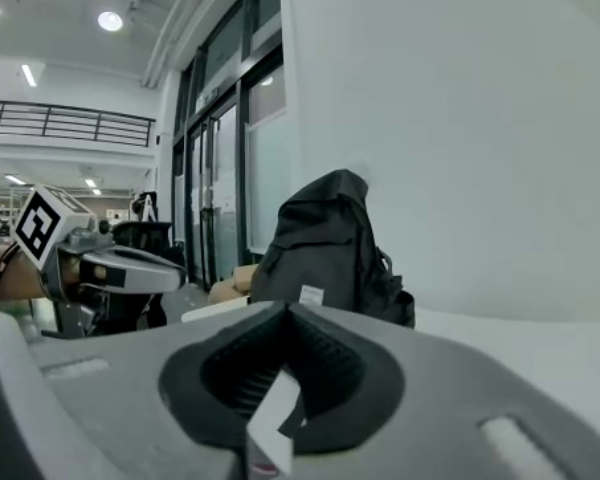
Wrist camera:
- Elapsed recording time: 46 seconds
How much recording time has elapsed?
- 46 seconds
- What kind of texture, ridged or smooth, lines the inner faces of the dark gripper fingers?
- Ridged
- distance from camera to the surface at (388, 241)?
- 29 in.
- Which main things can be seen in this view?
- Backpack, gripper, marker cube, glass doors, railing, ceiling lights
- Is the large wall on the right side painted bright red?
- No, it's pale
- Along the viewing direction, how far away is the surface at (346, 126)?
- 31 in.
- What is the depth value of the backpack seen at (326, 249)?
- 13 in.
